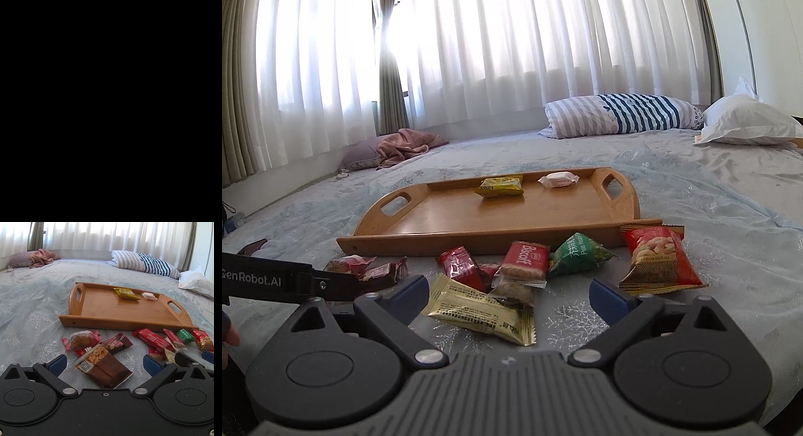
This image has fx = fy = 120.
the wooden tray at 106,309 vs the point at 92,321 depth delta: 79 mm
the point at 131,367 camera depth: 189 mm
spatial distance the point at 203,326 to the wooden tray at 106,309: 374 mm
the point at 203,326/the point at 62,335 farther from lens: the point at 203,326
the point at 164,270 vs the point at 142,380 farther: the point at 164,270
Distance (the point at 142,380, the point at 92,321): 150 mm
